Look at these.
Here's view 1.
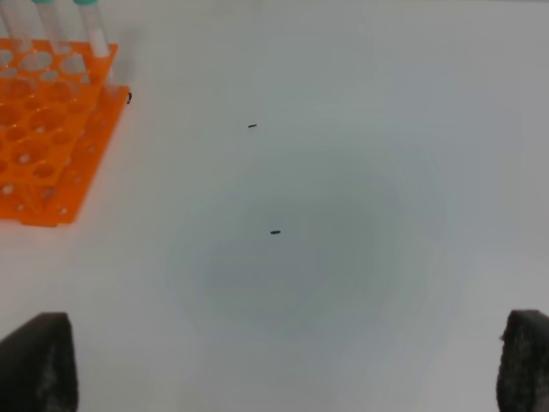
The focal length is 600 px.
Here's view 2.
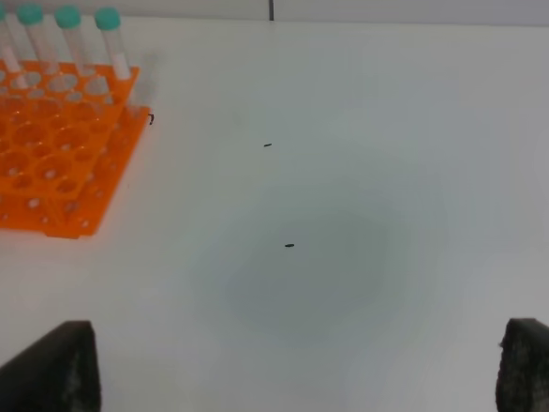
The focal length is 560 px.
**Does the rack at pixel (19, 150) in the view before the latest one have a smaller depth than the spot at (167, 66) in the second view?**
yep

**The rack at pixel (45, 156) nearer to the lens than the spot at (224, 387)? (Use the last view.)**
nope

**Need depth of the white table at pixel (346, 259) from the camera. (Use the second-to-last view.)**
0.445 metres

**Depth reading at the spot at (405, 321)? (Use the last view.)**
0.410 metres

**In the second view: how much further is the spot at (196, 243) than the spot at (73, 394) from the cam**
0.363 metres

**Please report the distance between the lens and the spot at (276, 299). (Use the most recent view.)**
0.428 metres

